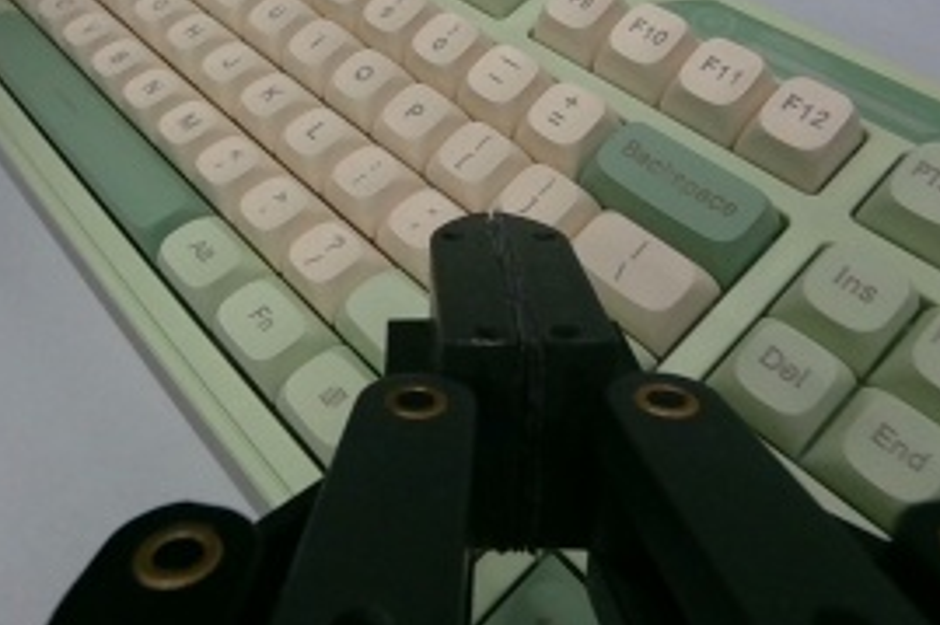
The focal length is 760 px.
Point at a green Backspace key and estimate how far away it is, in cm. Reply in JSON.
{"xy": [683, 204], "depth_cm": 14.3}
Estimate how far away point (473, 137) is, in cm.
16.5
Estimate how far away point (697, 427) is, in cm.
6.7
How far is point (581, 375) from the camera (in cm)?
7.7
